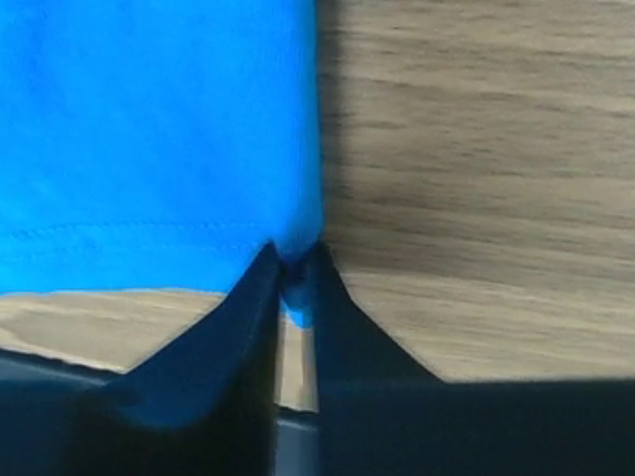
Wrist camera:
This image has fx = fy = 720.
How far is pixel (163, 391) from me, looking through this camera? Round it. 3 inches.
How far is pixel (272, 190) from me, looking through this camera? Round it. 5 inches.
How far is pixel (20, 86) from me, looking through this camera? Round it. 5 inches.
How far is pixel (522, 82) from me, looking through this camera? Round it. 4 inches.
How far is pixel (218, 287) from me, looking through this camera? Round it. 6 inches.
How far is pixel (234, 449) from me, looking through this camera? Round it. 3 inches.
